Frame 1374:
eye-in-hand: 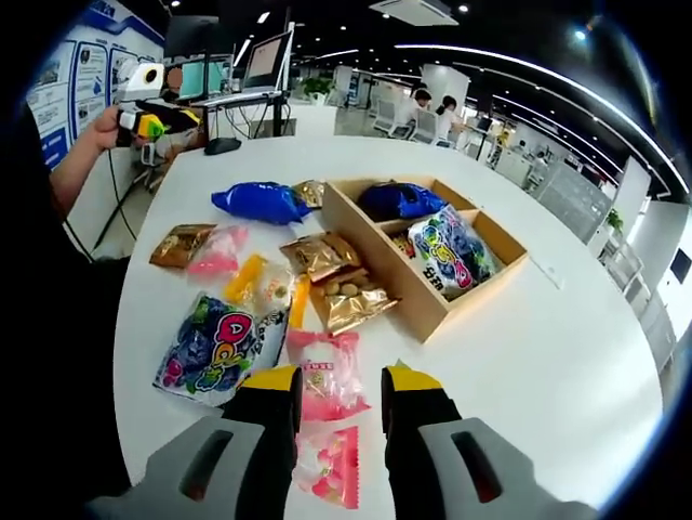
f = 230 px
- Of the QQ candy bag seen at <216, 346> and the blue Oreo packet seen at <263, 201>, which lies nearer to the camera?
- the QQ candy bag
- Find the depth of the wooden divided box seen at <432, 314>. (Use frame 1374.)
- 15.3 cm
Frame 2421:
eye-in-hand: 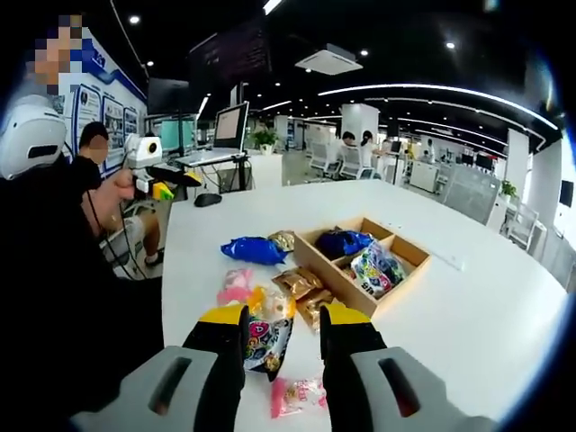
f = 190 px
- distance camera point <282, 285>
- 28.3 cm
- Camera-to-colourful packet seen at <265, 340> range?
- 18.0 cm
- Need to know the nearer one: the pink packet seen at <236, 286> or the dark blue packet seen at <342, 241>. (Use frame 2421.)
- the pink packet
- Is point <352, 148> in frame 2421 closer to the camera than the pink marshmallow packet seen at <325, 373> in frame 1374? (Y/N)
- N
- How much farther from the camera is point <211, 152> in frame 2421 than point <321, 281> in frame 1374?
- 71.0 cm
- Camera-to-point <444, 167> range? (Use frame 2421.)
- 361.6 cm
